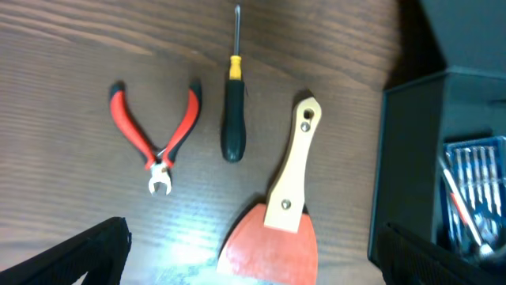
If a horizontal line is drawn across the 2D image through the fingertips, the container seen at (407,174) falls above it.
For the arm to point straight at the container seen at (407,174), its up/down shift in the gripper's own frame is 53 mm down.
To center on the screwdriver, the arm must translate left.
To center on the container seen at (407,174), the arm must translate right.
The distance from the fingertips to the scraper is 157 mm.
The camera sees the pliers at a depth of 240 mm.
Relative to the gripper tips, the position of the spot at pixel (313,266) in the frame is lower.
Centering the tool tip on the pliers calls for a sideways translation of 87 mm to the left.
